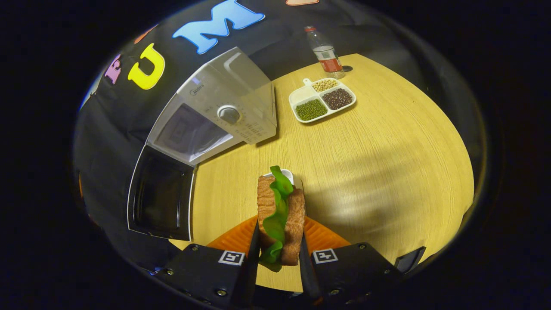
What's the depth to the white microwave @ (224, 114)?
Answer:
Around 23.5 centimeters.
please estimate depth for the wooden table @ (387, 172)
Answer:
Roughly 16.6 centimeters.
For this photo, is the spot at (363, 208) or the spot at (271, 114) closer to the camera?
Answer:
That would be the spot at (363, 208).
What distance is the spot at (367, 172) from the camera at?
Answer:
Looks like 18.7 centimeters.
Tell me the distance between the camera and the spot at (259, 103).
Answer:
The depth is 28.3 centimeters.
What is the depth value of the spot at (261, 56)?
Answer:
About 39.9 centimeters.
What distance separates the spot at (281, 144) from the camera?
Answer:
Somewhere near 31.4 centimeters.
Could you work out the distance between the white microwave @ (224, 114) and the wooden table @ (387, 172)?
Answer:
About 30.8 centimeters.
